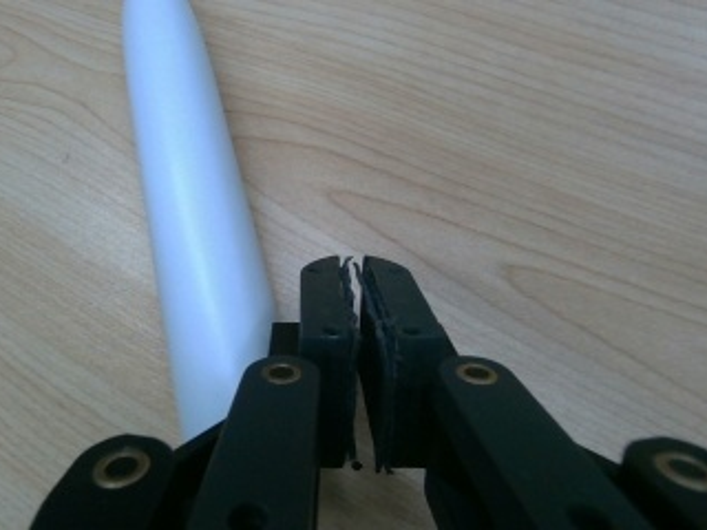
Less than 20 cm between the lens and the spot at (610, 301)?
Yes
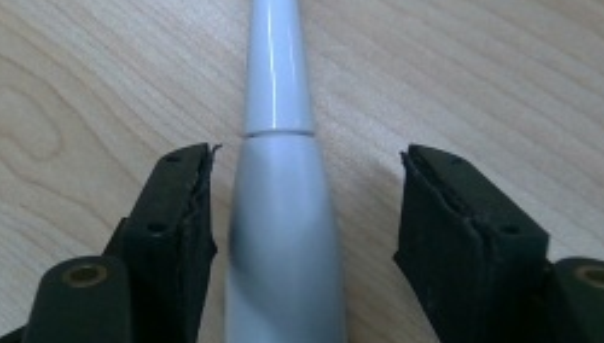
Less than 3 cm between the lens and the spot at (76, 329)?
No
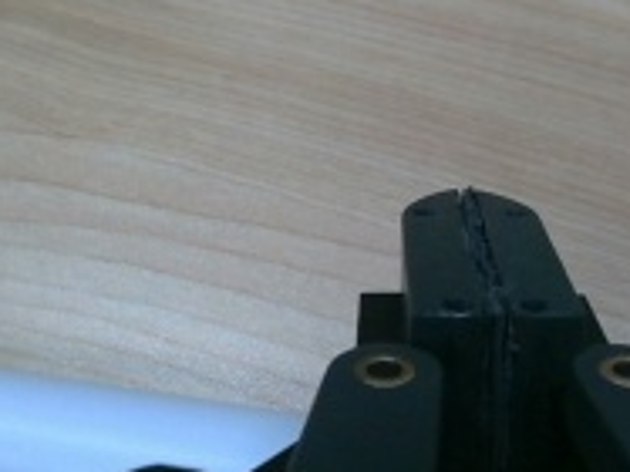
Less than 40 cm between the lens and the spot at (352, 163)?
Yes
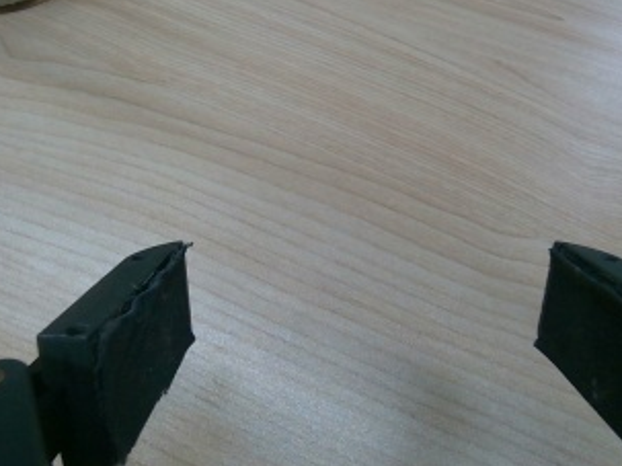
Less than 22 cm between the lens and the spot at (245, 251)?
Yes
